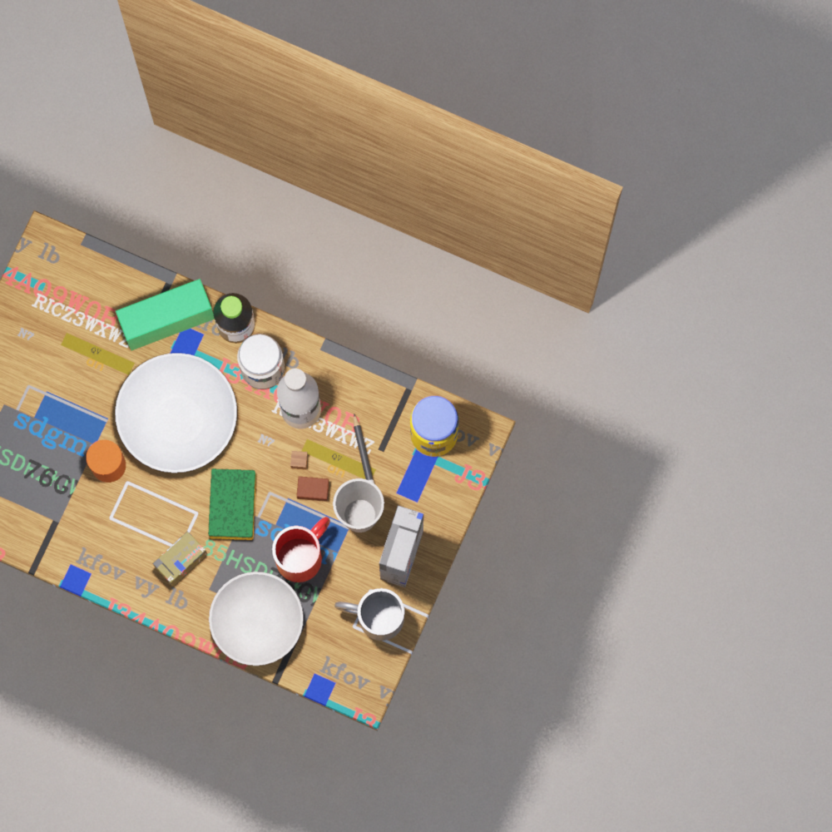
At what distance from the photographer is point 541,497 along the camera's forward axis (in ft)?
17.288

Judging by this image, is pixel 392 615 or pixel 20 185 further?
pixel 20 185

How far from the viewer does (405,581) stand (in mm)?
4569

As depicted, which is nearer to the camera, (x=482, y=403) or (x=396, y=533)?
(x=396, y=533)

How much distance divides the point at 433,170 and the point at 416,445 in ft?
1.612

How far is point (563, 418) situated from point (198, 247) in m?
0.690

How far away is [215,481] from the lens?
462.3cm

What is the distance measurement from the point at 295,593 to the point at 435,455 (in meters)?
0.295

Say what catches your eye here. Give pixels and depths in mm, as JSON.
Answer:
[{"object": "bowl", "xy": [255, 618], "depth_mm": 4611}, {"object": "jar", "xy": [433, 426], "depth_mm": 4535}]

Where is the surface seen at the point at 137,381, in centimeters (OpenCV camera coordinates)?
(-41.3, -5.1, 463.7)

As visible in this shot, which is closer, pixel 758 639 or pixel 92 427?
pixel 92 427

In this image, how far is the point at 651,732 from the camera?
5.196 m

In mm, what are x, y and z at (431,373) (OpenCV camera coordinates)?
(26, -71, 5309)

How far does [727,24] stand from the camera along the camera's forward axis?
5.423 metres

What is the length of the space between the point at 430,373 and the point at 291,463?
719mm

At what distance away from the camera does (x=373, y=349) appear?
531.7cm

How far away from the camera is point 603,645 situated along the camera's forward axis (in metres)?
5.223

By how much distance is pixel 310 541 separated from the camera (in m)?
4.618
